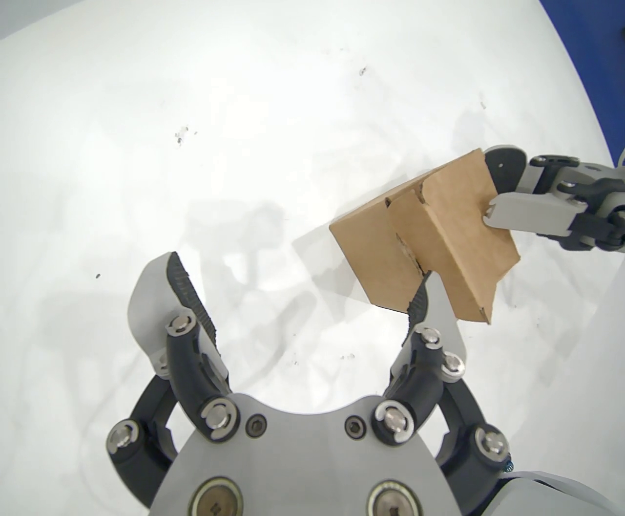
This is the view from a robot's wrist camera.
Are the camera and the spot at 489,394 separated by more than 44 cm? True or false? false
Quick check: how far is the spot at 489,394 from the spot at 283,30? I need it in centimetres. Around 42.4 cm.
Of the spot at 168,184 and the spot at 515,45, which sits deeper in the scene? Probably the spot at 515,45.
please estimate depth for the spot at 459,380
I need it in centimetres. The depth is 8.0 cm.
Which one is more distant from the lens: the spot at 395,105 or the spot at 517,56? The more distant is the spot at 517,56.
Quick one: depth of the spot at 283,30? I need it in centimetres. Estimated at 19.3 cm.
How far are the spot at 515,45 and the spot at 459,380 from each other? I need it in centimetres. I get 46.7 cm.
